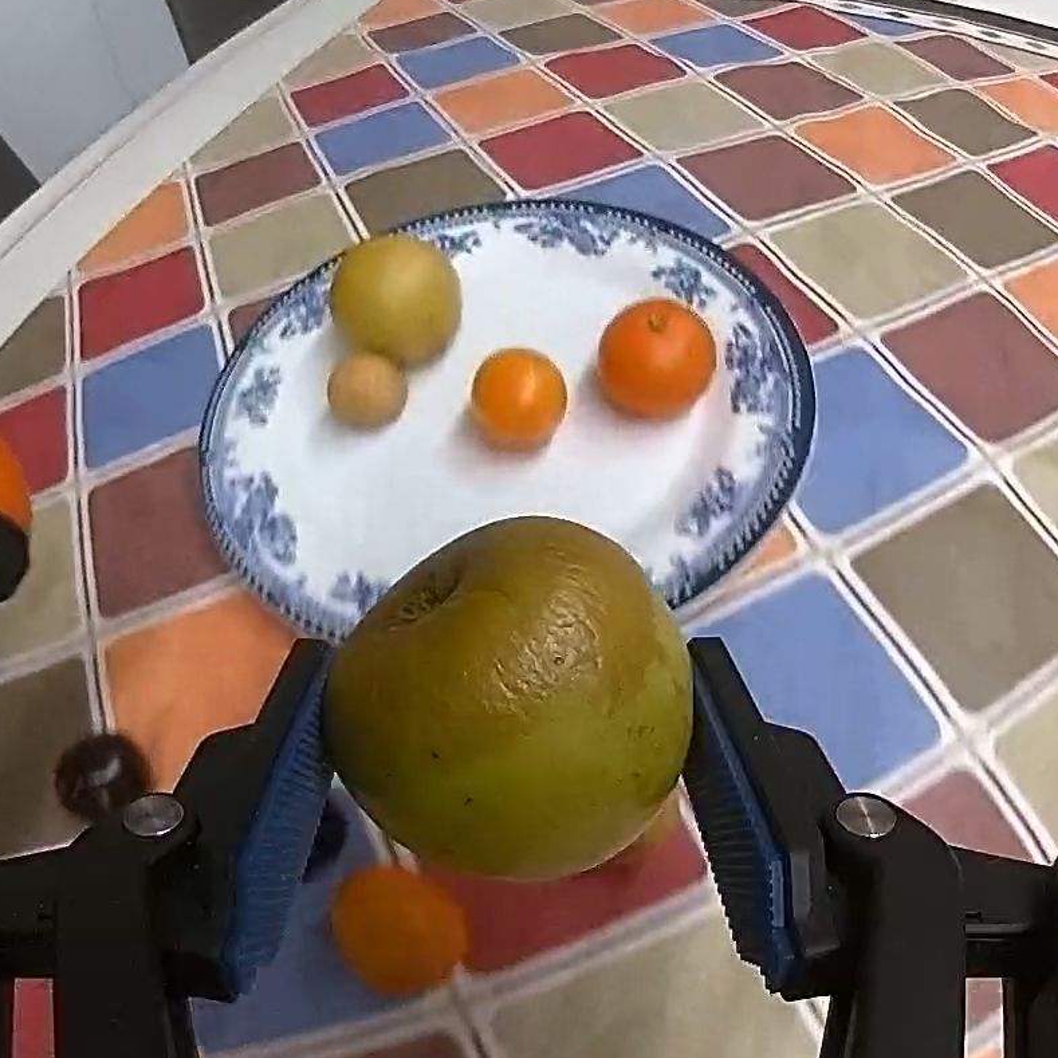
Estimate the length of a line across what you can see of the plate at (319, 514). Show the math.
True span: about 21.7 cm
Edge pixels: (199, 443), (812, 382)
Apparent span = sqrt((812 - 199)^2 + (443 - 382)^2) = 616 px
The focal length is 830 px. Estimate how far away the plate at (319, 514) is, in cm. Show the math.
Depth = focal length * true span / apparent span = 830 * 21.7 / 616 = 29.2 cm
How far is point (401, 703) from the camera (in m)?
0.091
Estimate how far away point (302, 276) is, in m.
0.367
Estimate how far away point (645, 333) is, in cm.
26.6
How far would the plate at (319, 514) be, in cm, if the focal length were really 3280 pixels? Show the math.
Depth = focal length * true span / apparent span = 3280 * 21.7 / 616 = 115.5 cm
